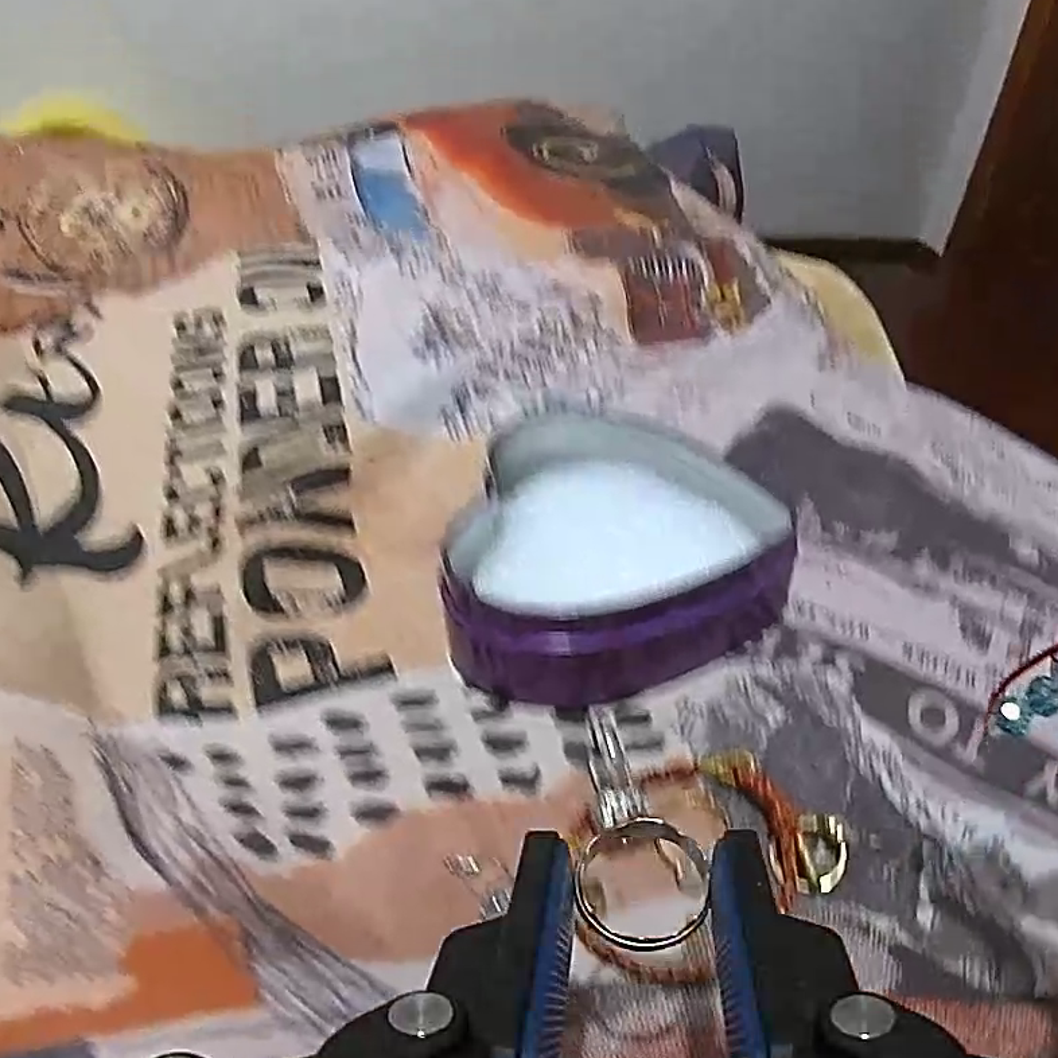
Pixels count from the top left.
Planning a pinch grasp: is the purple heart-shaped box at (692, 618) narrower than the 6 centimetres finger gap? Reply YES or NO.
NO
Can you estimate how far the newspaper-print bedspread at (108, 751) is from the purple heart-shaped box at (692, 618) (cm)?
about 15.8 centimetres
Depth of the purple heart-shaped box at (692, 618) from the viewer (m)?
about 0.218 metres
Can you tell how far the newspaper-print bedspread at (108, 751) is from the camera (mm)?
about 177 millimetres
